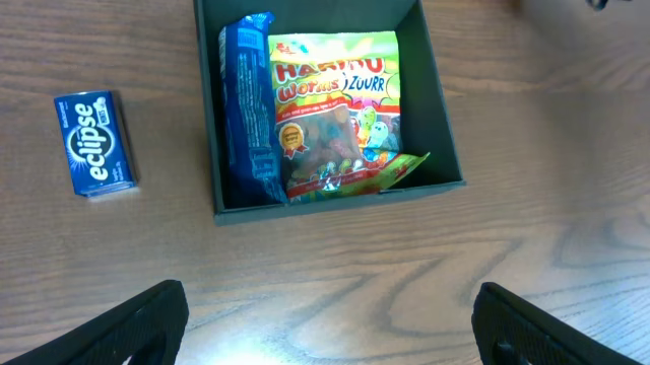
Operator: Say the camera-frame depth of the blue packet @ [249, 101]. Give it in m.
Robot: The camera is 0.270 metres from the blue packet @ [249, 101].
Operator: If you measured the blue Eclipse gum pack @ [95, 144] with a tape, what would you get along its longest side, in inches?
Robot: About 3.2 inches.
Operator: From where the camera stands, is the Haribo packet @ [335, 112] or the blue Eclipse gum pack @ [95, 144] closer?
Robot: Should be the blue Eclipse gum pack.
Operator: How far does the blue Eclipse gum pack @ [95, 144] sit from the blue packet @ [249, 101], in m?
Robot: The distance is about 0.120 metres.
